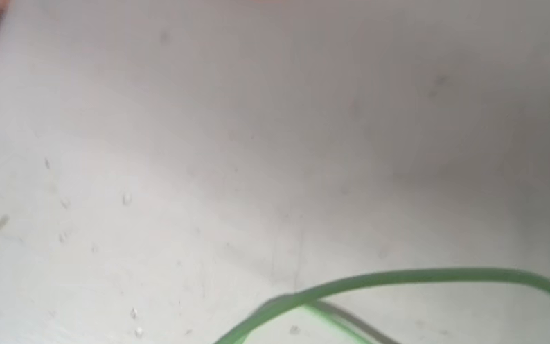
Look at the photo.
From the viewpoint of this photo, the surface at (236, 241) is 206 millimetres away.
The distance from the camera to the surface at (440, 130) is 217 millimetres.
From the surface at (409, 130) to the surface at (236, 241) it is 90 millimetres.
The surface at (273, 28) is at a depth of 213 millimetres.
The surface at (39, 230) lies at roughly 198 millimetres from the camera.
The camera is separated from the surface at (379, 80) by 216 millimetres.
